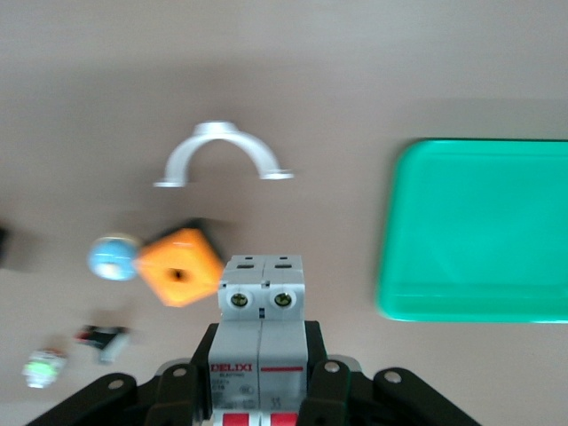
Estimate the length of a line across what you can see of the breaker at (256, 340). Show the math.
Actual size ≈ 3.7 cm
Endpoints: (213, 340), (305, 340)
Size in pixels = 305 - 213 = 92 px
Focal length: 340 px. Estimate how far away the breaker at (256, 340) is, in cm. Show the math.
Distance from the camera = focal length * actual size / size in pixels = 340 * 3.7 / 92 = 13.7 cm
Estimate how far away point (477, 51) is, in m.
0.364
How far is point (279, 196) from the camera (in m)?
0.441
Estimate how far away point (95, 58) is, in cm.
36.9
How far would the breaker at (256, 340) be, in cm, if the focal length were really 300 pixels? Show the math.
Distance from the camera = focal length * actual size / size in pixels = 300 * 3.7 / 92 = 12.1 cm
